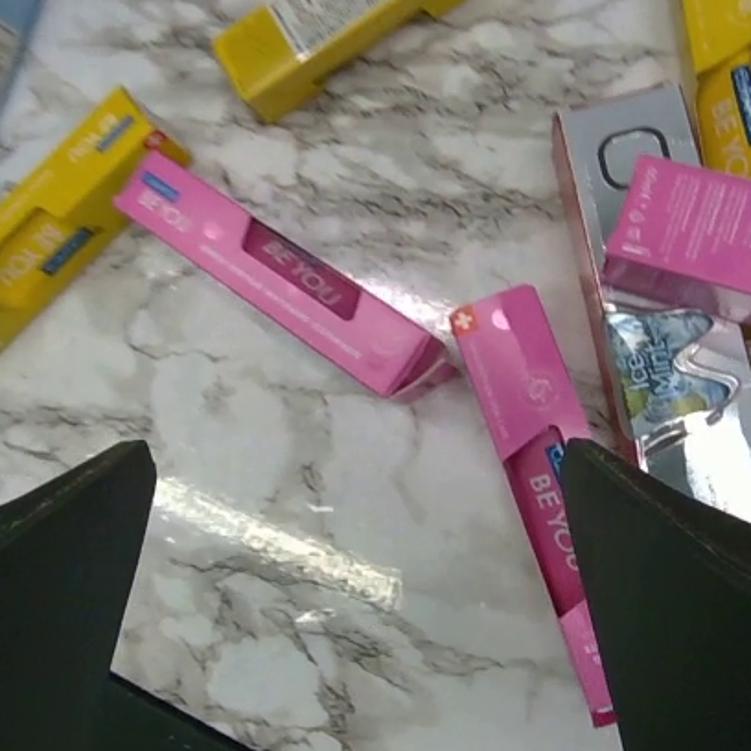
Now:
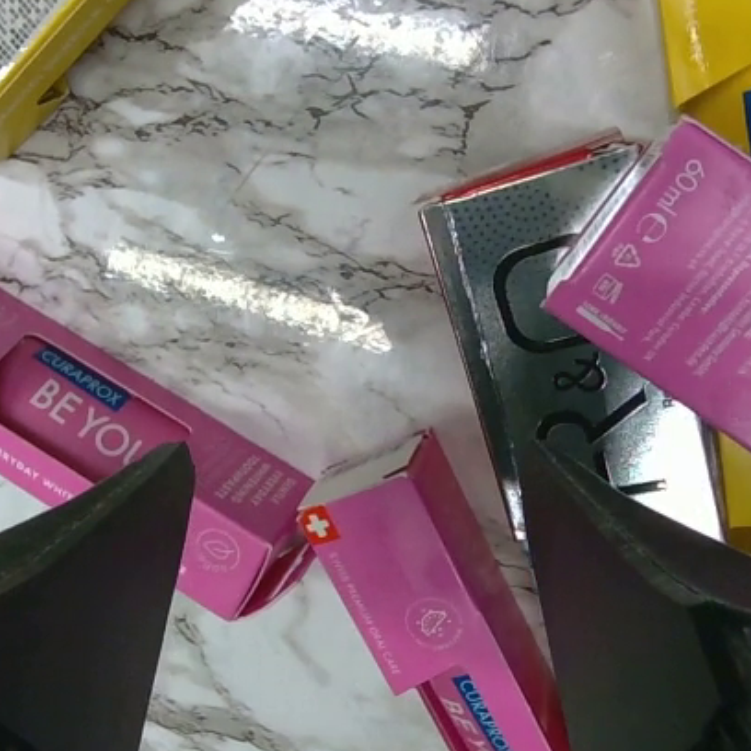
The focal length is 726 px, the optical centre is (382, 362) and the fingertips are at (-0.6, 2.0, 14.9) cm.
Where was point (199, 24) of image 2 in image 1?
[416, 58]
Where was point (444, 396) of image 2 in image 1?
[541, 277]
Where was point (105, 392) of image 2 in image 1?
[308, 258]
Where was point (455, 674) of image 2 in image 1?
[548, 442]
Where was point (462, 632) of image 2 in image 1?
[559, 396]
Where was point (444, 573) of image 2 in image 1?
[549, 352]
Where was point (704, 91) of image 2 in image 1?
[710, 67]
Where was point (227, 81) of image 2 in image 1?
[428, 88]
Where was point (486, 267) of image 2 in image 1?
[594, 144]
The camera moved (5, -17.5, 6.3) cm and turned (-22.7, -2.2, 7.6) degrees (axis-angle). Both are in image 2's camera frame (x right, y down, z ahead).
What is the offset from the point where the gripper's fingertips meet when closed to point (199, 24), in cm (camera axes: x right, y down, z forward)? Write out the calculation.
Same point in image 1: (416, 58)
Lens distortion: small
Without the rotation = (416, 58) rotated by (22.7, 2.2, -7.6) degrees = (383, -380)
Disparity in y = -380 − 24 = -404 px
Pixels from centre = -380 − 362 = -742 px
Depth = (focal length × move down − pixels from centre × move ahead) ÷ disparity = (726 × (-17.5) − (-742) × 6.3) ÷ (-404) = (-12705 − (-4674.6)) ÷ (-404) = -8030.4 ÷ (-404) = 19.9 cm
Right of the camera ≈ -5.1 cm
Down from the camera ≈ -9.4 cm
From the fingertips = (right, down, depth) − fingertips = (-5.1, -9.4, 19.9) − (-0.6, 2.0, 14.9) = (-4.5, -11.4, 5.0) cm
Between the fingers? no
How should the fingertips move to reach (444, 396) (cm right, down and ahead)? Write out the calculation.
Same point in image 1: (541, 277)
Lens distortion: small
Without the rotation = (541, 277) rotated by (22.7, 2.2, -7.6) degrees = (561, -76)
Disparity in y = -76 − 396 = -472 px
Pixels from centre = -76 − 362 = -438 px
Depth = (focal length × move down − pixels from centre × move ahead) ÷ disparity = (726 × (-17.5) − (-438) × 6.3) ÷ (-472) = (-12705 − (-2759.4)) ÷ (-472) = -9945.6 ÷ (-472) = 21.1 cm
Right of the camera = (x − centre x) × depth ÷ focal length = (444 − 382) × 21.1 ÷ 726 = 1.8 cm
Down from the camera = (y − centre y) × depth ÷ focal length = (396 − 362) × 21.1 ÷ 726 = 1.0 cm
From the fingertips = (right, down, depth) − fingertips = (1.8, 1.0, 21.1) − (-0.6, 2.0, 14.9) = (2.4, -1.0, 6.2) cm
Between the fingers? no
